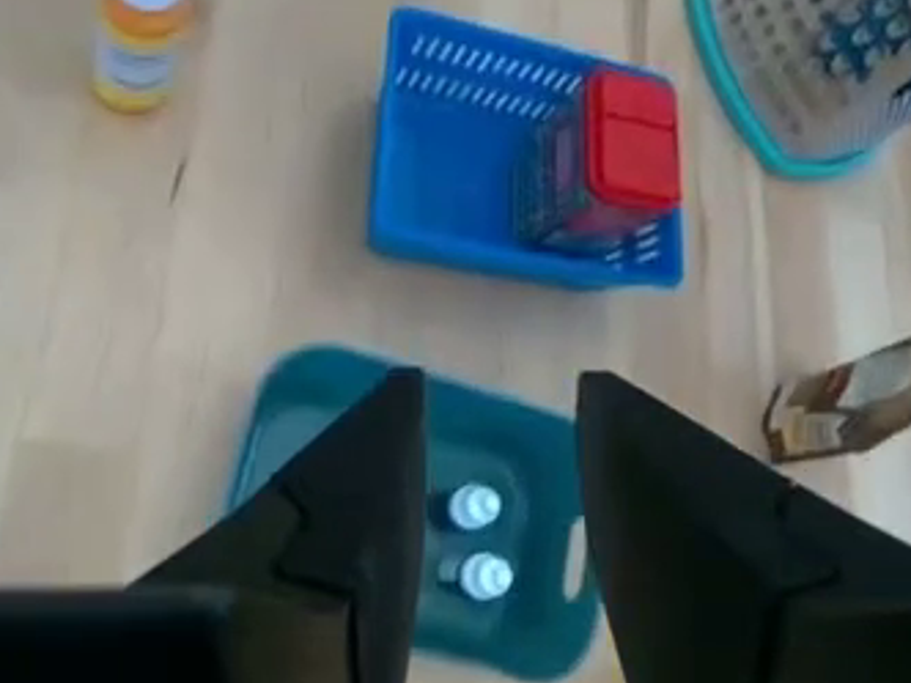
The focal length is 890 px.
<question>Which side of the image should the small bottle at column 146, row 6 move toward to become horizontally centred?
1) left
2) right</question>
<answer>2</answer>
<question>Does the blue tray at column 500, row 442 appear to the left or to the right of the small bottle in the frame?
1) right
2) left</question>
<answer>1</answer>
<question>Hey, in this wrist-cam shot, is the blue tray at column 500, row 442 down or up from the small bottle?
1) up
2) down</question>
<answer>2</answer>
